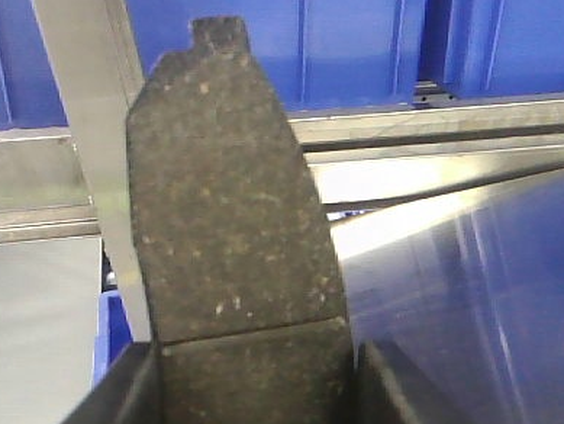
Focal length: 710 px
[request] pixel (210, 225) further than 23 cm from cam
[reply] nope
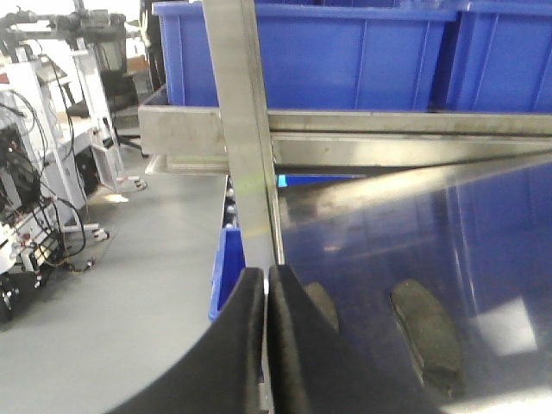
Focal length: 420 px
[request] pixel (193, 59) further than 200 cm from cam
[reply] nope
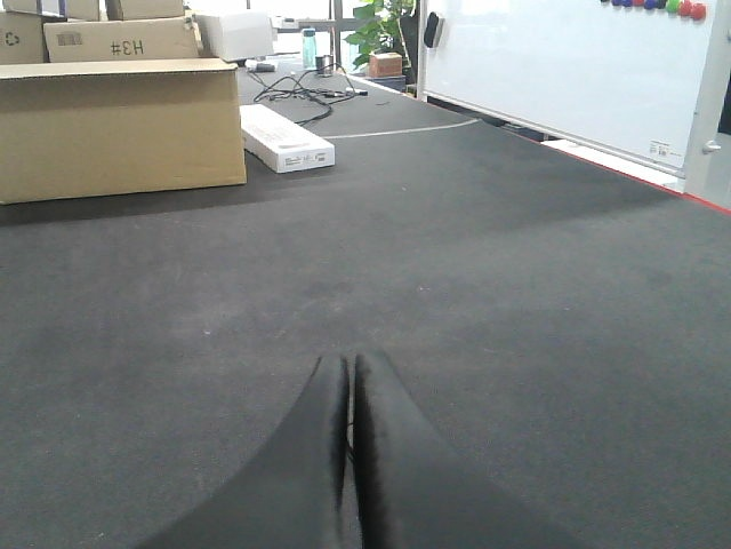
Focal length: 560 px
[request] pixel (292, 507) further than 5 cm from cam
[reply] yep
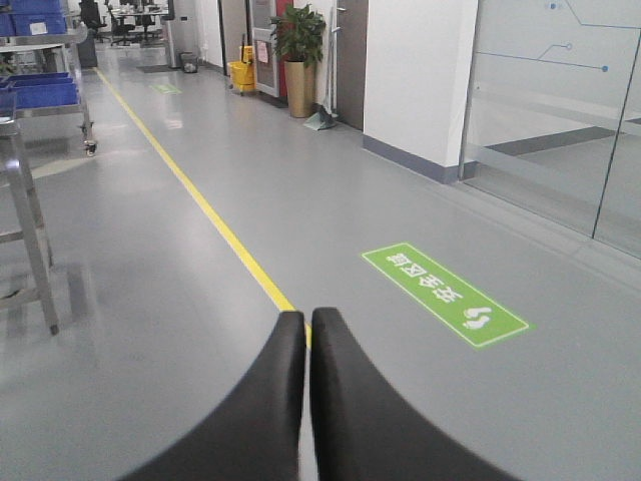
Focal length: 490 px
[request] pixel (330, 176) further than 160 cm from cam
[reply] yep
